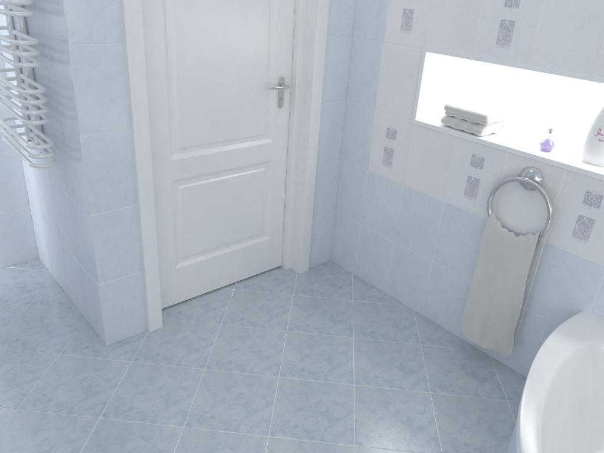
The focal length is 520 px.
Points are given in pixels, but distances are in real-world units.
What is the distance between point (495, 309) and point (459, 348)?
32cm

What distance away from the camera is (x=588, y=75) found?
190 centimetres

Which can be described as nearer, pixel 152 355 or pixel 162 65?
pixel 162 65

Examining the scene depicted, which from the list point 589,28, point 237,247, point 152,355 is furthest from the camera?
point 237,247

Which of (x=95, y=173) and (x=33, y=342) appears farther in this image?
(x=33, y=342)

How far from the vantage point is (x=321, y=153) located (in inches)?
114

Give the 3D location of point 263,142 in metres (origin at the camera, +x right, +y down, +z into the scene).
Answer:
(-0.20, -0.44, 2.74)

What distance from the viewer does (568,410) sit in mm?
1893

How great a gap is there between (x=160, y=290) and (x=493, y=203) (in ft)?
5.22

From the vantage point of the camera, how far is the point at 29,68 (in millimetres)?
2237

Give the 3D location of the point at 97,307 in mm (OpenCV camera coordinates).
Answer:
(-932, 370, 2386)

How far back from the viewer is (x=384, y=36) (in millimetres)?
2566

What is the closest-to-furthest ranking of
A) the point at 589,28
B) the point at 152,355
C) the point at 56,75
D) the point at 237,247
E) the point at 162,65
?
the point at 589,28 → the point at 56,75 → the point at 162,65 → the point at 152,355 → the point at 237,247

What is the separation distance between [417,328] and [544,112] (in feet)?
3.93

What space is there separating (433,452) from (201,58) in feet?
6.23

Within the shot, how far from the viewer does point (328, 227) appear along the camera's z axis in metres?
3.17

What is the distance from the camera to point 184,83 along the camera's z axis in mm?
2326

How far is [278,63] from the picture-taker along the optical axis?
261 centimetres

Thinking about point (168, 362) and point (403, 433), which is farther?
point (168, 362)

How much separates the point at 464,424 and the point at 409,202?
1.10m

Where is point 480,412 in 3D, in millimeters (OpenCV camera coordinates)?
(750, 782, 2198)

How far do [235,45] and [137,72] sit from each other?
0.56 metres

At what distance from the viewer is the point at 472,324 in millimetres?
2456
